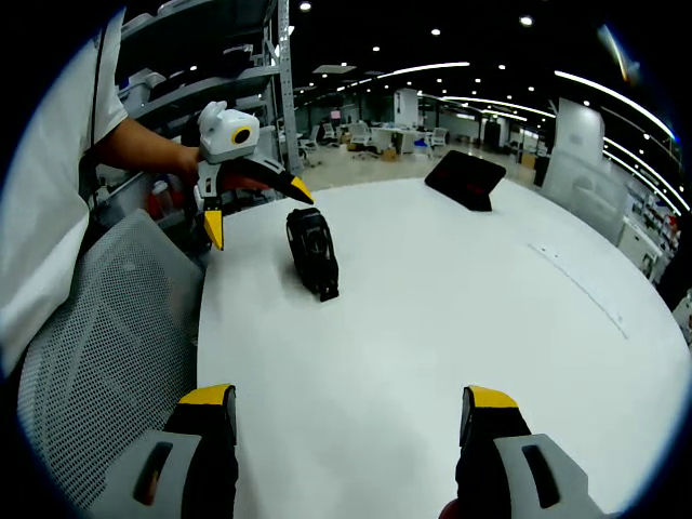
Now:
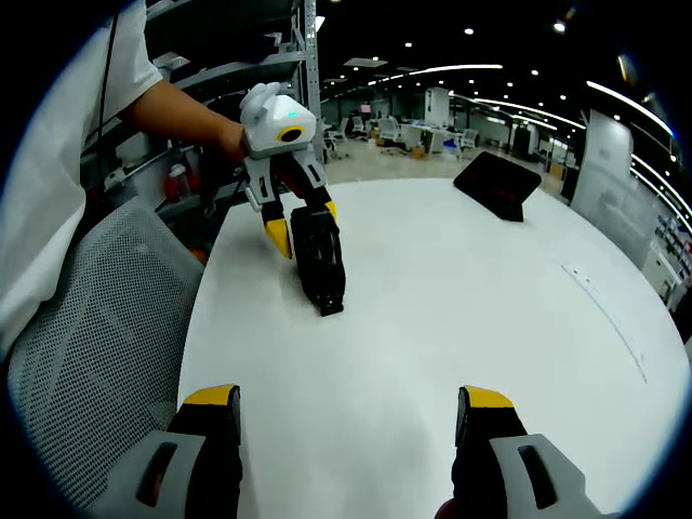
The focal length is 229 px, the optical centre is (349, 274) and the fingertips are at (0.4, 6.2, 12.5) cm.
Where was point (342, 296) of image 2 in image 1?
[337, 284]
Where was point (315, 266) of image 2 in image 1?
[311, 261]
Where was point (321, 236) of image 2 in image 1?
[316, 232]
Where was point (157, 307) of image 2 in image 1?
[163, 314]
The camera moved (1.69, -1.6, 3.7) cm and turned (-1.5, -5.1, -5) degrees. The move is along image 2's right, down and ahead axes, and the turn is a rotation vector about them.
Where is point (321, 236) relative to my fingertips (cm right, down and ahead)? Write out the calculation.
Same point in image 1: (316, 232)
Lens distortion: small
Corrected for the turn = (316, 232) rotated by (1.5, 5.1, 5) degrees = (340, 224)
Parallax in x = 340 − 321 = 19 px
Pixels from centre = 340 − 349 = -9 px
Depth = (focal length × move right − pixels from centre × move ahead) / parallax = (229 × 1.69 − (-9) × 3.7) / 19 = (387.01 − (-33.3)) / 19 = 420.31 / 19 = 22.1 cm
Right of the camera = (x − centre x) × depth / focal length = (321 − 349) × 22.1 / 229 = -2.7 cm
Down from the camera = (y − centre y) × depth / focal length = (236 − 274) × 22.1 / 229 = -3.7 cm
From the fingertips = (right, down, depth) − fingertips = (-2.7, -3.7, 22.1) − (0.4, 6.2, 12.5) = (-3.1, -9.9, 9.6) cm
Between the fingers? no
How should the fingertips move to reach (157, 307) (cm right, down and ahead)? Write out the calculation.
Same point in image 1: (163, 314)
Lens distortion: too large to triangulate
Depth ≈ 20.8 cm
Right of the camera ≈ -23.7 cm
Down from the camera ≈ 4.1 cm
From the fingertips = (right, down, depth) − fingertips = (-23.7, 4.1, 20.8) − (0.4, 6.2, 12.5) = (-24.1, -2.1, 8.3) cm
Between the fingers? no
